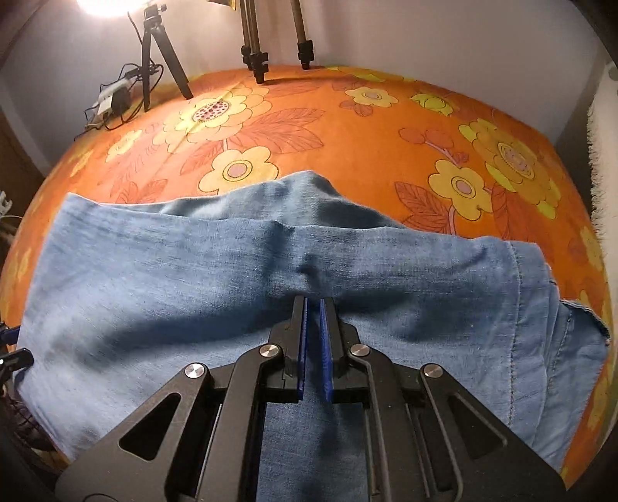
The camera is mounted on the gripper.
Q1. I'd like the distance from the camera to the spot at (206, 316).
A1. Approx. 107 millimeters.

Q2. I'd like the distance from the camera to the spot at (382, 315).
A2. Approx. 104 millimeters.

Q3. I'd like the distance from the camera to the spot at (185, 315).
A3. Approx. 107 millimeters.

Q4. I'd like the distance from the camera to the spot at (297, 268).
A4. Approx. 115 millimeters.

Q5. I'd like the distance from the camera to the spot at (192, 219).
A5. Approx. 144 millimeters.

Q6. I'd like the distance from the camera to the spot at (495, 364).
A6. Approx. 82 millimeters.

